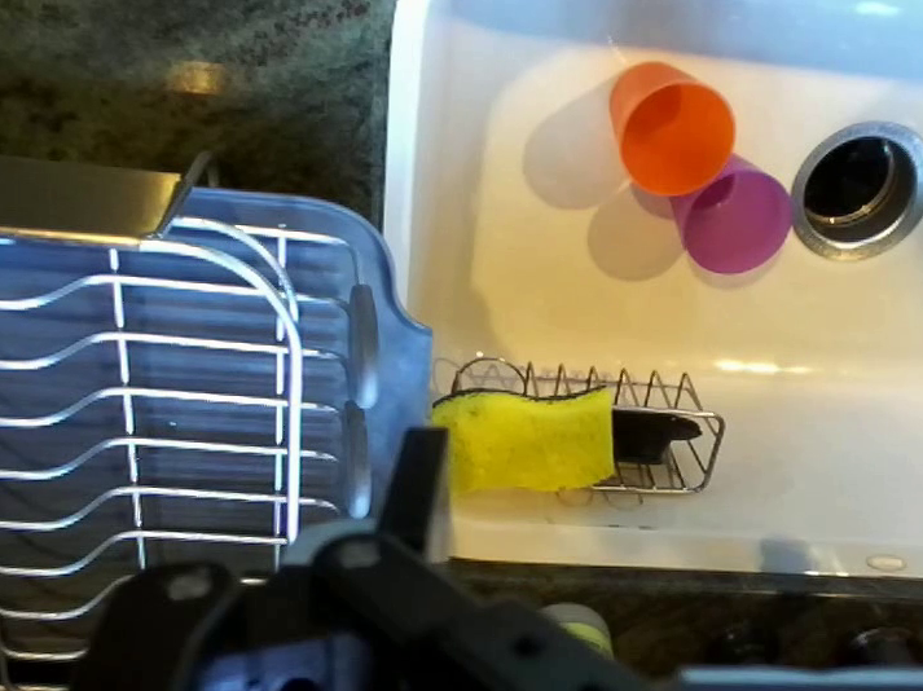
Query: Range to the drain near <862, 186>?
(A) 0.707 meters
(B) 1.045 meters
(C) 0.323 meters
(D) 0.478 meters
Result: A
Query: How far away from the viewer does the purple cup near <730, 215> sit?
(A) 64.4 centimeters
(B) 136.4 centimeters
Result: A
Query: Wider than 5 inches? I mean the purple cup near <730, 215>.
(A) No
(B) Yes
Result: A
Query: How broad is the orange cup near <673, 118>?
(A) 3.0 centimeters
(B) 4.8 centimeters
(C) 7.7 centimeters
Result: C
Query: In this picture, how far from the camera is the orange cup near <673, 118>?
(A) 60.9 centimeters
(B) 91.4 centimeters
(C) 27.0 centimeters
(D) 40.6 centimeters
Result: A
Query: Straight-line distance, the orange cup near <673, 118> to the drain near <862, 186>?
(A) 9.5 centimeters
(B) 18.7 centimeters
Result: B
